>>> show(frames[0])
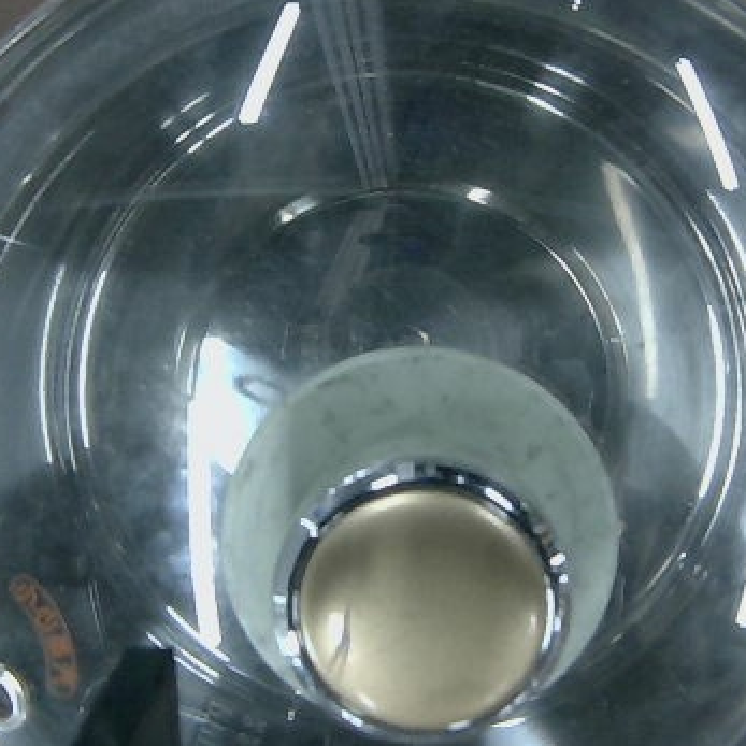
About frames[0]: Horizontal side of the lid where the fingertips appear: left
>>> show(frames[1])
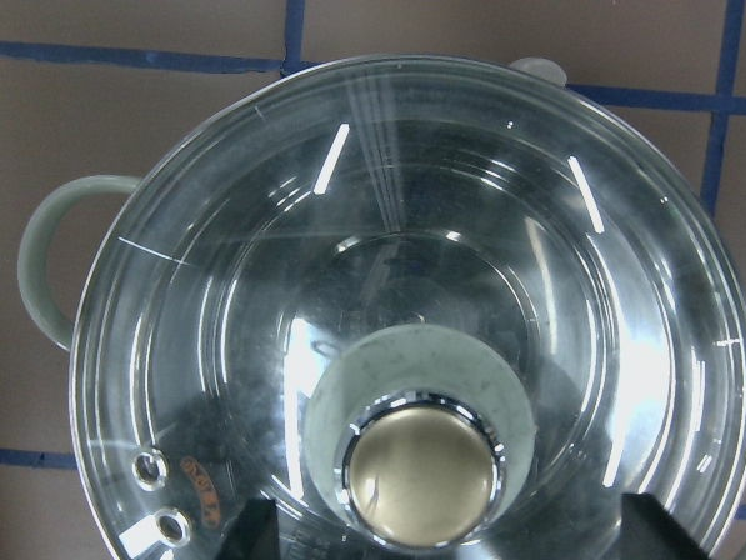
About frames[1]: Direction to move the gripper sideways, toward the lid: right.
